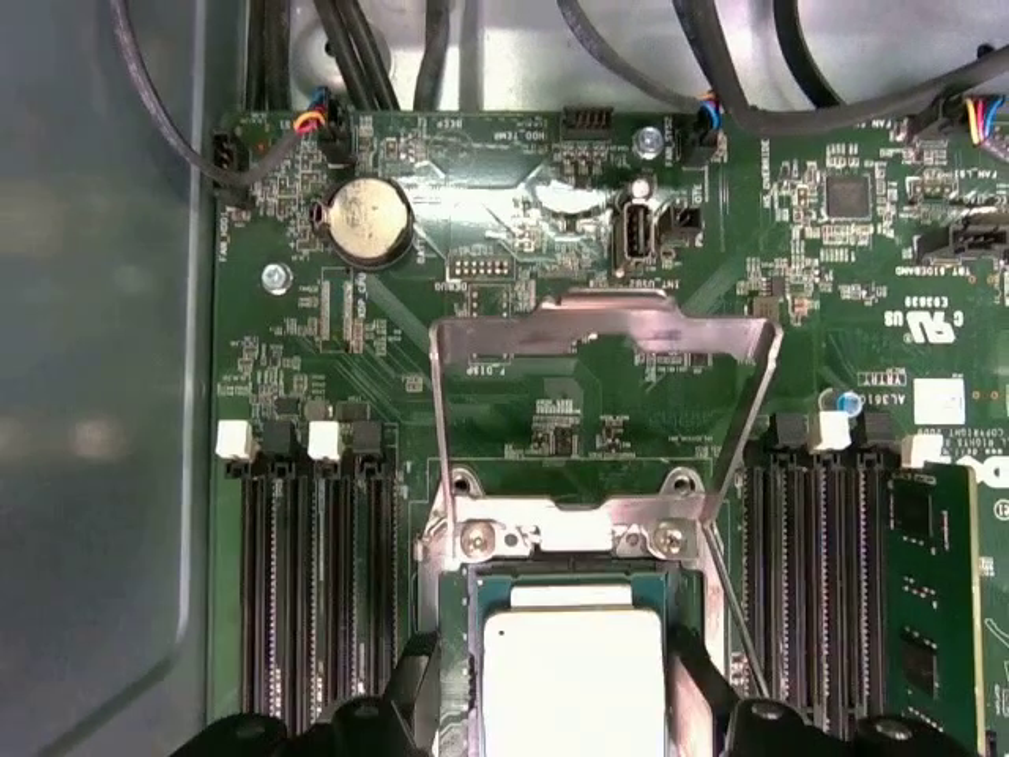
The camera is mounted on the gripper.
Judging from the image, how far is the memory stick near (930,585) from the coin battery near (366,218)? 6.1 inches
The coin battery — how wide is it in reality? 0.9 inches
